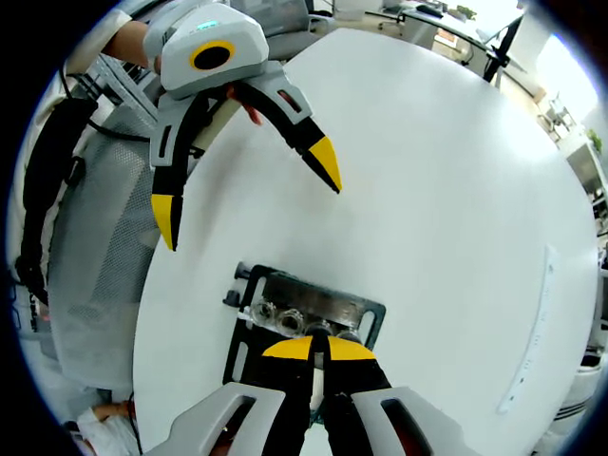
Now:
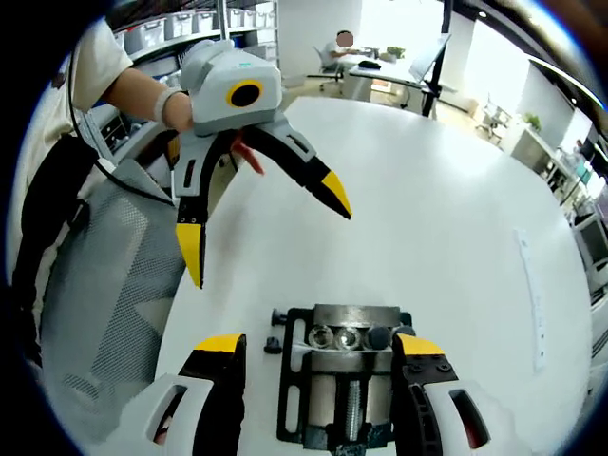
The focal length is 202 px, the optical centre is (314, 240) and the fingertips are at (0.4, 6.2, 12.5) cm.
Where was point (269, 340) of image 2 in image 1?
[229, 293]
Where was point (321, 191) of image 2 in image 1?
[309, 158]
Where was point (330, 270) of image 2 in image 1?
[311, 233]
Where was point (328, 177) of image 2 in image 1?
[318, 144]
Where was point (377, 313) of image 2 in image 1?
[337, 305]
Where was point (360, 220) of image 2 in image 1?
[361, 189]
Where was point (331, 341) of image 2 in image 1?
[272, 319]
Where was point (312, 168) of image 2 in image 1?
[301, 132]
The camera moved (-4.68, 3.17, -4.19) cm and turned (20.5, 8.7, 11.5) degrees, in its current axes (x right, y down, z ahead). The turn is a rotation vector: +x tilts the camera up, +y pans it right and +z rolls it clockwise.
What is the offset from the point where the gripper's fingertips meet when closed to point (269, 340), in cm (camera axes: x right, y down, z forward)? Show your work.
Match in image 1: (229, 293)
Lens distortion: noticeable, but triangulation still works here
With the camera's turn undone = (229, 293) rotated by (-20.5, -8.7, -11.5) degrees = (192, 418)
Disparity in y = 418 - 340 = 78 px
Pixels from centre = 418 - 240 = 178 px
Depth = (focal length * move down - pixels from centre * move ahead) / disparity = (202 * 3.17 - 178 * (-4.19)) / 78 = (640.34 - (-745.82)) / 78 = 1386.16 / 78 = 17.8 cm
Right of the camera: about -4.4 cm
Down from the camera: about 9.8 cm
From the fingertips = (right, down, depth) - fingertips = (-4.4, 9.8, 17.8) - (0.4, 6.2, 12.5) = (-4.8, 3.6, 5.3) cm
Between the fingers? no
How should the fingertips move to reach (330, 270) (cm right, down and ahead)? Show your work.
Match in image 1: (311, 233)
Lens distortion: small
With the camera's turn undone = (311, 233) rotated by (-20.5, -8.7, -11.5) degrees = (285, 312)
Disparity in x = 285 - 330 = -45 px
Pixels from centre = 285 - 314 = -29 px
Depth = (focal length * move right - pixels from centre * move ahead) / disparity = (202 * (-4.68) - (-29) * (-4.19)) / (-45) = (-945.36 - 121.51) / (-45) = -1066.87 / (-45) = 23.7 cm
Right of the camera = (x - centre x) * depth / focal length = (330 - 314) * 23.7 / 202 = 1.9 cm
Down from the camera = (y - centre y) * depth / focal length = (270 - 240) * 23.7 / 202 = 3.5 cm
From the fingertips = (right, down, depth) - fingertips = (1.9, 3.5, 23.7) - (0.4, 6.2, 12.5) = (1.5, -2.7, 11.2) cm
Between the fingers? no
